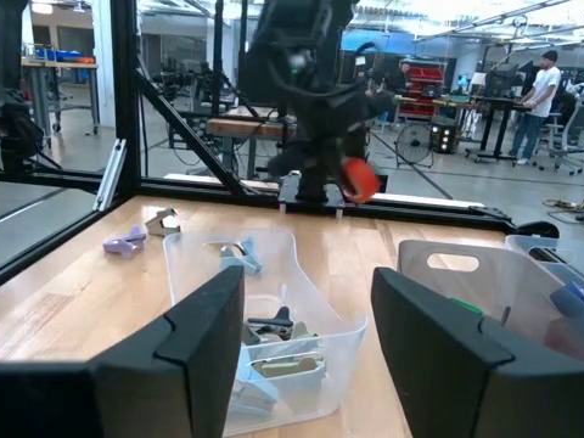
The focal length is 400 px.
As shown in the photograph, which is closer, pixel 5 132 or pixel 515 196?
pixel 5 132

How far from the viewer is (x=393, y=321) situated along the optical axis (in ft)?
0.298

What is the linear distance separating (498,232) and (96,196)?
0.744 meters

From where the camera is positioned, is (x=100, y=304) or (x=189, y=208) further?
(x=189, y=208)

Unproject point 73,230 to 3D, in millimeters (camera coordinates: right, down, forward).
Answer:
(-330, 17, 581)

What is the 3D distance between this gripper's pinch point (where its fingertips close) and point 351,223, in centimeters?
62.4

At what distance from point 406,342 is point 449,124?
496.5cm

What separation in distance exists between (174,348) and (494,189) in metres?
4.136

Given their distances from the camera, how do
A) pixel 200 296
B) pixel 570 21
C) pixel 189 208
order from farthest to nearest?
pixel 570 21
pixel 189 208
pixel 200 296

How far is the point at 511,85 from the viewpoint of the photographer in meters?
4.650

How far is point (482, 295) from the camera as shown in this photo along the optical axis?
17.81 inches

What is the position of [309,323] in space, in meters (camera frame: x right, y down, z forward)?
(0.017, 0.102, 0.388)

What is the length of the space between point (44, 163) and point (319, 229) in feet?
2.083

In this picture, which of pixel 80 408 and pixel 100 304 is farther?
pixel 100 304

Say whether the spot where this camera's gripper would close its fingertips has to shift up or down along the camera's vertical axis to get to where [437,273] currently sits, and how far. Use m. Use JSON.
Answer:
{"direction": "down", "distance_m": 0.042}

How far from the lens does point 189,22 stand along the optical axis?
150.96 inches

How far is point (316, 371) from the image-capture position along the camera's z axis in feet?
0.917

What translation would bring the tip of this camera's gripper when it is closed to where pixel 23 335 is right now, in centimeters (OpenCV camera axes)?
(-25.7, 9.0, 24.7)

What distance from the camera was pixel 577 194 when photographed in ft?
12.597

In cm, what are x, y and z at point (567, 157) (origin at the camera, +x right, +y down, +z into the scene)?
(319.6, -71.4, 469.1)

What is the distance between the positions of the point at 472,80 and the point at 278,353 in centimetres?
519.4

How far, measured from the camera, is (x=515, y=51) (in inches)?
180.82

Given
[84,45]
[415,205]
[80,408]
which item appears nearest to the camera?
[80,408]

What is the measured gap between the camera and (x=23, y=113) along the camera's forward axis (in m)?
0.761

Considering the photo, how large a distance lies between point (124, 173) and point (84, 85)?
435.9 centimetres

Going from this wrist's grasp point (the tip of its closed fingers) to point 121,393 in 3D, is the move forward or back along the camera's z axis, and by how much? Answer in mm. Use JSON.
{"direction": "back", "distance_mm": 70}

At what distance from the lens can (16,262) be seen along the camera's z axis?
1.552 ft
